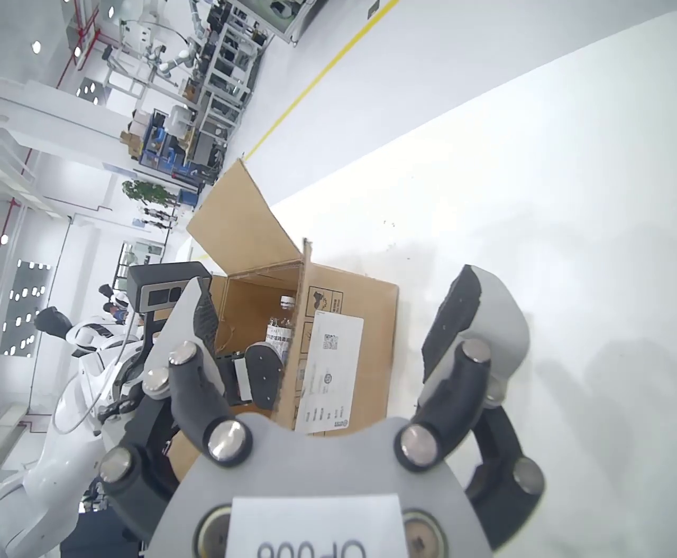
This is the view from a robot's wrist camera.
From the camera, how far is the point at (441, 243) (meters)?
Approximately 0.311 metres.
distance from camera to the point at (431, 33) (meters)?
Approximately 1.256 metres.
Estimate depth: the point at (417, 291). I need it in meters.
Approximately 0.319 metres.
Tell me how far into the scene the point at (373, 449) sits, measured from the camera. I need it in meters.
Approximately 0.056 metres.
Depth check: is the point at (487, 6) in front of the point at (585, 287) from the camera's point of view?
Nope.
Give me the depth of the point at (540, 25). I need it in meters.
Approximately 0.818 metres.
